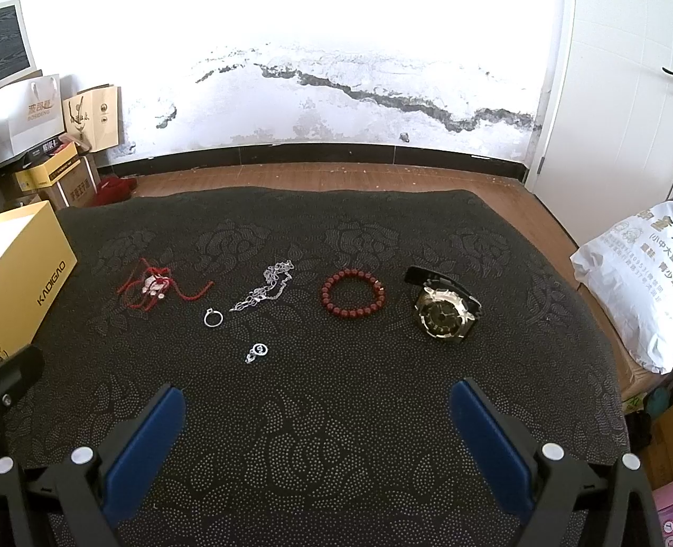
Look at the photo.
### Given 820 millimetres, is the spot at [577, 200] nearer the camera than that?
No.

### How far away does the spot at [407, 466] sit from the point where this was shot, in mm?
Approx. 209 millimetres.

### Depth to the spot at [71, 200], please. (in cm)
Approx. 114.8 centimetres.

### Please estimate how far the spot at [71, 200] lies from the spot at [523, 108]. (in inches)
Approx. 93.9 inches.

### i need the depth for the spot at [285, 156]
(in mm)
Approx. 1596 millimetres.

